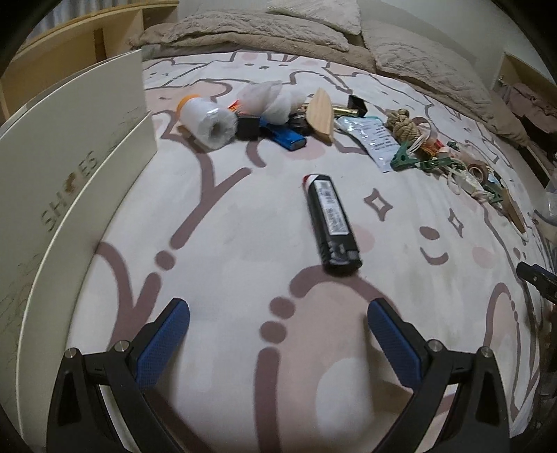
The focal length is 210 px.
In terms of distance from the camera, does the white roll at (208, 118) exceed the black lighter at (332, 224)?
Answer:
yes
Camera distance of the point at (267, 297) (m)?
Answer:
0.115 metres
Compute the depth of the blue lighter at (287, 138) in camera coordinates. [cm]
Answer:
19.4 centimetres
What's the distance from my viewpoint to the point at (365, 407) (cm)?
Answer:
8.0 centimetres
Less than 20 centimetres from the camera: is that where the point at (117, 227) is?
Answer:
yes
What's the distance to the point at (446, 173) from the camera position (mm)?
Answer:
213 millimetres
